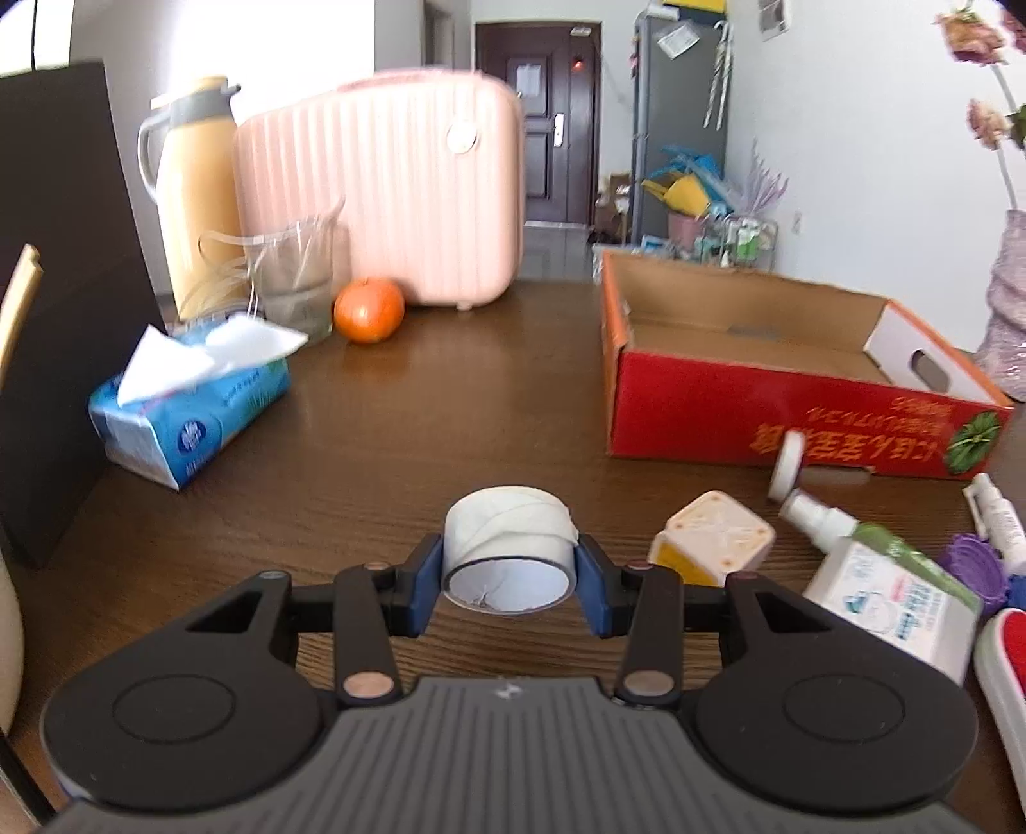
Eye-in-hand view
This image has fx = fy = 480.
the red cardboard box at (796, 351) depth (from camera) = 17 in
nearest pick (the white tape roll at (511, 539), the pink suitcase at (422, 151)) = the white tape roll
